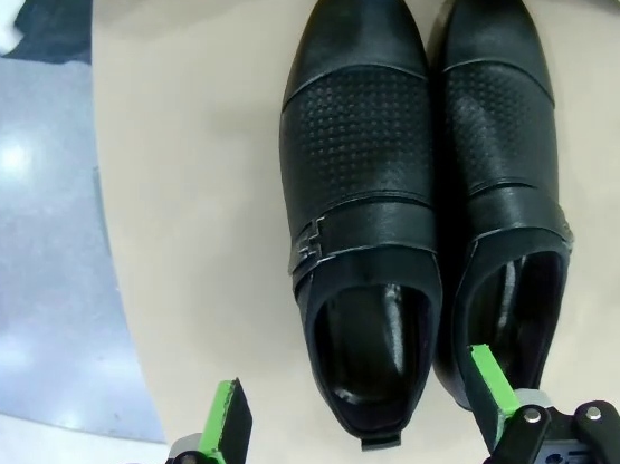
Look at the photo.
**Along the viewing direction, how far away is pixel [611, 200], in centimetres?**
25.5 cm.

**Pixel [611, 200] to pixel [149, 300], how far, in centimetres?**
36.8 cm.

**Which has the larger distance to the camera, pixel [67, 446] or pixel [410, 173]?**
Pixel [67, 446].

